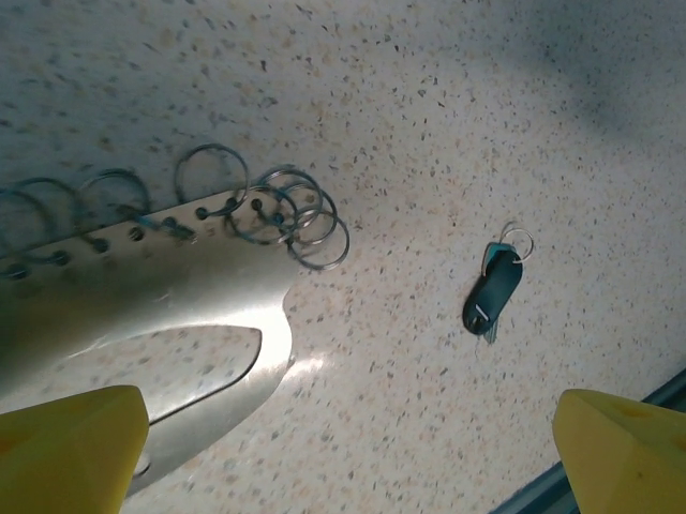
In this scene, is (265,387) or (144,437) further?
(265,387)

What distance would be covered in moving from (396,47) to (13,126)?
0.134 m

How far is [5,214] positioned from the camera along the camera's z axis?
108 mm

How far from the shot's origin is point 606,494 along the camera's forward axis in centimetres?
7.6

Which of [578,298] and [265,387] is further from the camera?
[578,298]

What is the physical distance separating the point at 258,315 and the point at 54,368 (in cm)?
6.2

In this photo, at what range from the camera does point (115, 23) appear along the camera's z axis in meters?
0.117

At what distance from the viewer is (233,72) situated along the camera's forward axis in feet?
0.446

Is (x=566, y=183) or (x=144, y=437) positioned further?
(x=566, y=183)

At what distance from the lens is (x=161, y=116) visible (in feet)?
0.414

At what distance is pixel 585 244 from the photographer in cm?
25.9

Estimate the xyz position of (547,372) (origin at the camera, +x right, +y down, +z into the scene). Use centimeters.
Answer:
(12.4, 7.0, 25.2)

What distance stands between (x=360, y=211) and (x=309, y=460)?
0.103m

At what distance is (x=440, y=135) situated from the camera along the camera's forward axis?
18.6 centimetres

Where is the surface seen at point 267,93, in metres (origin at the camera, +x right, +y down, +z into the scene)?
(-0.026, -0.056, 0.143)

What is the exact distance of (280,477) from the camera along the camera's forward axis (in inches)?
6.37

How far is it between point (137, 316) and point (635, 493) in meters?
0.129

